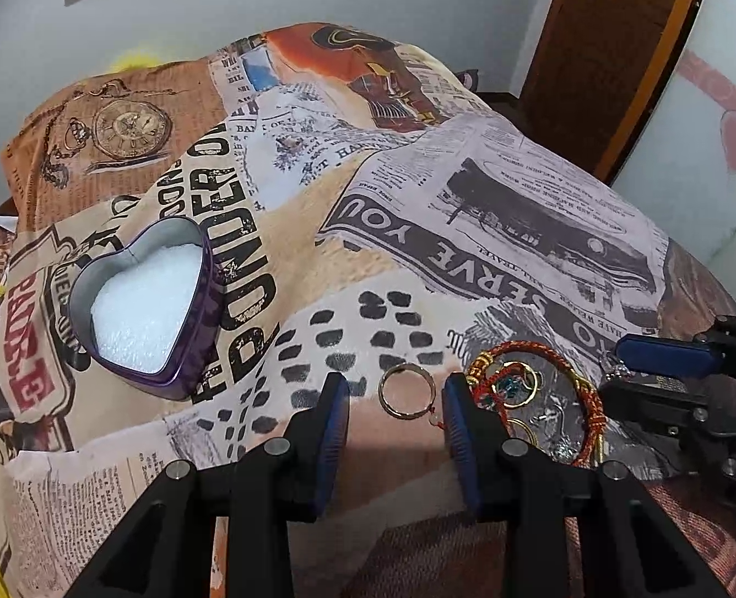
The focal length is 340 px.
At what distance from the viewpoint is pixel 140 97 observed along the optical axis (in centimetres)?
37.8

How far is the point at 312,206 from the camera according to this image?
0.20 metres

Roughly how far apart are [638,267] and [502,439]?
0.20m

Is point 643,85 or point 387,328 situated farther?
point 643,85

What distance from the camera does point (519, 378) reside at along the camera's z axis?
12.6cm

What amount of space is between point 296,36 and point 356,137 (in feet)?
1.57

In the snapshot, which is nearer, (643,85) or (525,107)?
(643,85)

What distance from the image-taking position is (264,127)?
0.30 meters

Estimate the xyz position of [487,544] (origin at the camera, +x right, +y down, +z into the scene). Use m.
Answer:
(0.037, 0.080, 0.084)

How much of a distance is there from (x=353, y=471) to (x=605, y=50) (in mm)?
1987

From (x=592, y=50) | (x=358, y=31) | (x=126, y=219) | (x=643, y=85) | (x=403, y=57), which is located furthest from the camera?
(x=592, y=50)

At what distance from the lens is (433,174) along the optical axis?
219mm

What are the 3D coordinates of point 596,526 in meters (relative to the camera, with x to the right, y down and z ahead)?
(0.050, 0.052, 0.050)

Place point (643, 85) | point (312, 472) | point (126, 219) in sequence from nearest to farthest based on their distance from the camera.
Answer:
point (312, 472) → point (126, 219) → point (643, 85)

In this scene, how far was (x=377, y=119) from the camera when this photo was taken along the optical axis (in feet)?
1.13

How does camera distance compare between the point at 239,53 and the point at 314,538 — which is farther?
the point at 239,53

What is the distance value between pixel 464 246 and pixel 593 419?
110 millimetres

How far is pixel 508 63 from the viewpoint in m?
1.57

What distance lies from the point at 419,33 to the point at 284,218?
5.207ft

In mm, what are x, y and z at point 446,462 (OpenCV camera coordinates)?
(26, 57, 106)

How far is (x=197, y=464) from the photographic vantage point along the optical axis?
135 millimetres

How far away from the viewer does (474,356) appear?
13.4 centimetres

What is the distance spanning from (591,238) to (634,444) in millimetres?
164
